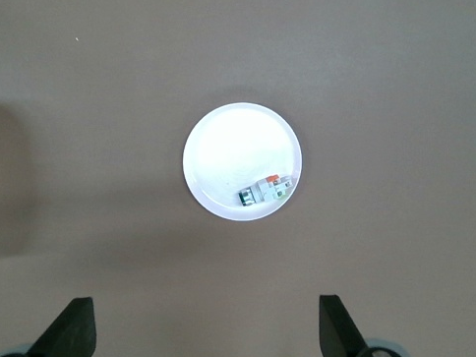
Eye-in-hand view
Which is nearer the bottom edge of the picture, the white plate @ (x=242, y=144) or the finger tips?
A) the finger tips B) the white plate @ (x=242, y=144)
A
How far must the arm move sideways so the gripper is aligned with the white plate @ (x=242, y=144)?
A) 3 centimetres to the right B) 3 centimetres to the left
A
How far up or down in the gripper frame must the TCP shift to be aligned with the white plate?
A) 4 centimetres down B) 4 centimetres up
B
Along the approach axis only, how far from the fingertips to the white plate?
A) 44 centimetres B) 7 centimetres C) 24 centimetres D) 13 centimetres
A
